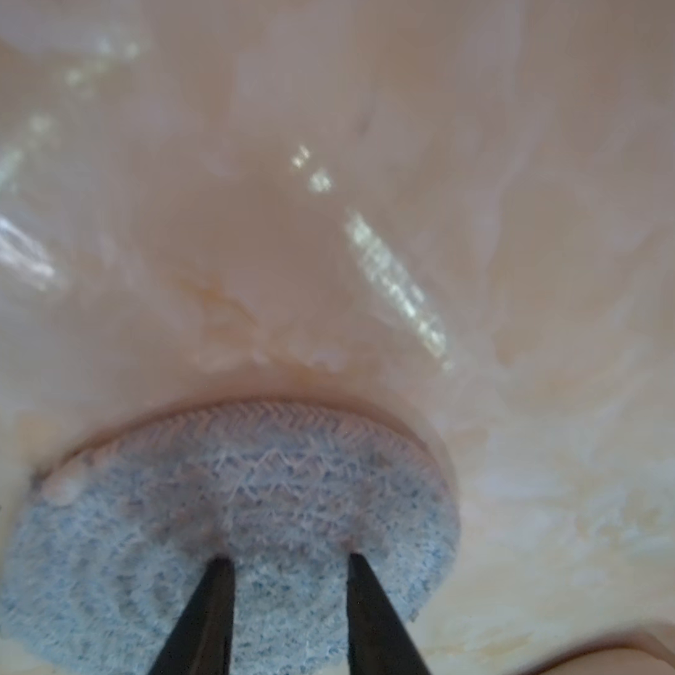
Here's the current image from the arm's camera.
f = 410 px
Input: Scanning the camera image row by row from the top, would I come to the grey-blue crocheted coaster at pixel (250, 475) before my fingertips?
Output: yes
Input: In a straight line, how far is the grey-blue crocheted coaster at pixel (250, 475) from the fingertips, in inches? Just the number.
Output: 1.2
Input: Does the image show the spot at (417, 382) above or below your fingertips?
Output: above
